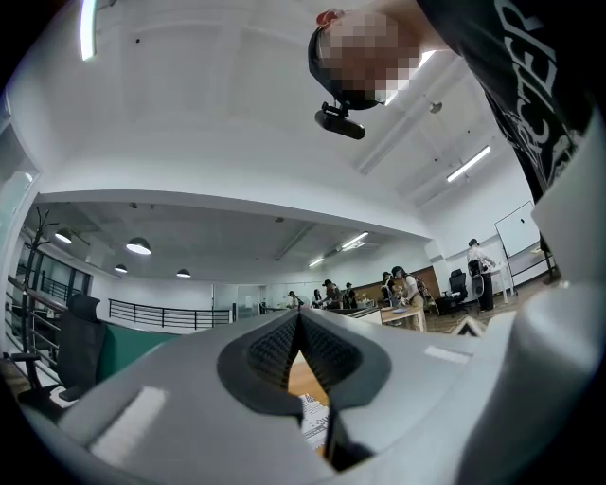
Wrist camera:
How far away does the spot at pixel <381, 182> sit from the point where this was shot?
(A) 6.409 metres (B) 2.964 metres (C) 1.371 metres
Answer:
B
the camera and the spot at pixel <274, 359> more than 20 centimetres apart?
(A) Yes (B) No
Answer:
B
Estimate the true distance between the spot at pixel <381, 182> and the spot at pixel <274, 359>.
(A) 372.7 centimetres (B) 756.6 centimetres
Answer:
A
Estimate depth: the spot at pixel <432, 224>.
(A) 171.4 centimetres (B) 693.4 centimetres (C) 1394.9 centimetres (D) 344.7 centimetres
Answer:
D
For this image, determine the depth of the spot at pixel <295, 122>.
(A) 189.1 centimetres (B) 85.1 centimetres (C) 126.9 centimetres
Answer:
A
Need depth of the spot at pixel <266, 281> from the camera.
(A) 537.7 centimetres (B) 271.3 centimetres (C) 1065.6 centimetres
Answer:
A
